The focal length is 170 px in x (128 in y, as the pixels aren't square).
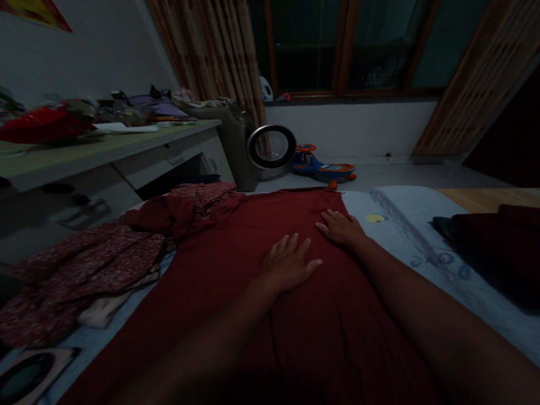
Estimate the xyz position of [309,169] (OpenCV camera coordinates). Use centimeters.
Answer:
(44.7, -49.0, 189.5)

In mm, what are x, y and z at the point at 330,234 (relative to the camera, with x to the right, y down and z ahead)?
(144, 101, 400)

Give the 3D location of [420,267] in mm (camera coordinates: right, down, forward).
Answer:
(309, 177, 327)

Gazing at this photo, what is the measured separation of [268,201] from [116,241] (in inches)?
14.47

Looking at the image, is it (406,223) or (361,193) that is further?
(361,193)

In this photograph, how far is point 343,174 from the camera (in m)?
1.567

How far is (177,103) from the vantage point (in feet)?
4.080

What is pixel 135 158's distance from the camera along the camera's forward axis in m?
0.586

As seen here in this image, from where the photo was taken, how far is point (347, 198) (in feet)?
1.951

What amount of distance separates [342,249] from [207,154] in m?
0.948

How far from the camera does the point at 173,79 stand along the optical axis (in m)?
1.508

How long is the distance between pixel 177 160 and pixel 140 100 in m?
0.519

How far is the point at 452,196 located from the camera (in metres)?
0.493

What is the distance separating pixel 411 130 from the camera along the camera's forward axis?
1733 mm

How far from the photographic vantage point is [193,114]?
3.968ft

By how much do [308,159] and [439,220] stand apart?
157.6cm

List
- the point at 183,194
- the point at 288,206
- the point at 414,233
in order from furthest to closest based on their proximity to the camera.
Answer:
the point at 183,194 > the point at 288,206 > the point at 414,233

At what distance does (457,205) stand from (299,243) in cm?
50.2

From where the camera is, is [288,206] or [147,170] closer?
[288,206]

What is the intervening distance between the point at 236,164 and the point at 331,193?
106.1 cm

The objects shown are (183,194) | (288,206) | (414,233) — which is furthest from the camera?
(183,194)

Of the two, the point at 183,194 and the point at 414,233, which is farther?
the point at 183,194

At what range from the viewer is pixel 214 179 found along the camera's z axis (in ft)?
2.966
